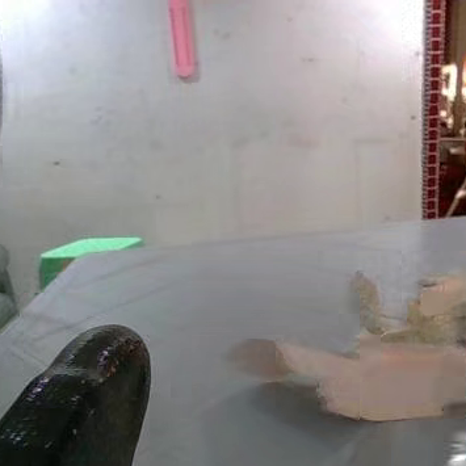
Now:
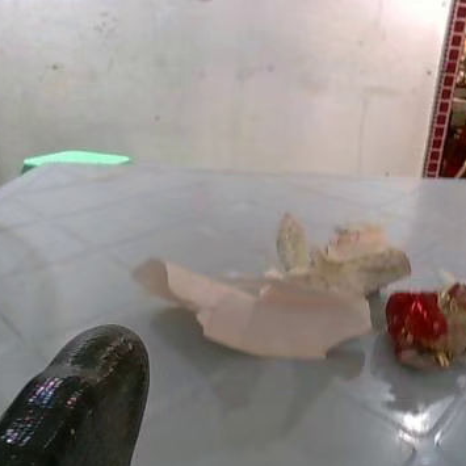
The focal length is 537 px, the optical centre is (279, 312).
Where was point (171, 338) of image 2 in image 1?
[284, 415]
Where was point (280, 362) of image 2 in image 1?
[405, 425]
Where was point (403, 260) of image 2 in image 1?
out of view
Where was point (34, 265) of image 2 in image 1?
hidden
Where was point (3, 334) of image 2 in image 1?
hidden
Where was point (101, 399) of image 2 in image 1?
on the gripper
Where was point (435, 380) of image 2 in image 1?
out of view
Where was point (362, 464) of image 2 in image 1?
out of view
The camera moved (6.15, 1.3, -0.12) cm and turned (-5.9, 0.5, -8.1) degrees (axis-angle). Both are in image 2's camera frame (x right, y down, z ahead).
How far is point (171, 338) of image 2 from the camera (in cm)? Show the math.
Same point in image 1: (284, 415)
Lens distortion: small
With the camera's turn undone = (284, 415) rotated by (5.9, -0.5, 8.1) degrees = (269, 358)
Disparity in x = 269 - 171 = 98 px
Pixels from centre = 269 - 279 = -10 px
Depth = (focal length * move right - pixels from centre * move ahead) / disparity = (537 * 6.15 - (-10) * (-0.12)) / 98 = (3302.55 - 1.2) / 98 = 3301.35 / 98 = 33.7 cm
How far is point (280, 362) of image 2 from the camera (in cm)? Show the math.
Same point in image 1: (405, 425)
Lens distortion: small
With the camera's turn undone = (405, 425) rotated by (5.9, -0.5, 8.1) degrees = (385, 384)
Disparity in x = 385 - 280 = 105 px
Pixels from centre = 385 - 279 = 106 px
Depth = (focal length * move right - pixels from centre * move ahead) / disparity = (537 * 6.15 - 106 * (-0.12)) / 105 = (3302.55 - (-12.72)) / 105 = 3315.27 / 105 = 31.6 cm
